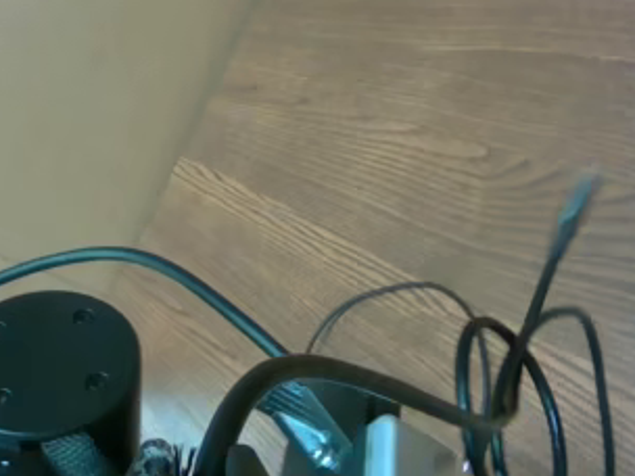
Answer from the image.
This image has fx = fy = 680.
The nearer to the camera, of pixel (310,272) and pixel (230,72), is pixel (310,272).
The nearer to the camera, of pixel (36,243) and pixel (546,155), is pixel (546,155).
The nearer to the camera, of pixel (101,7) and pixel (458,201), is pixel (458,201).
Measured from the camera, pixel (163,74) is 894mm away.
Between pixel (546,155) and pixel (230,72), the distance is 501mm.
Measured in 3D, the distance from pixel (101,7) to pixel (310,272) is 439mm.
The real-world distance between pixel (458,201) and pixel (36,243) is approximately 561mm.
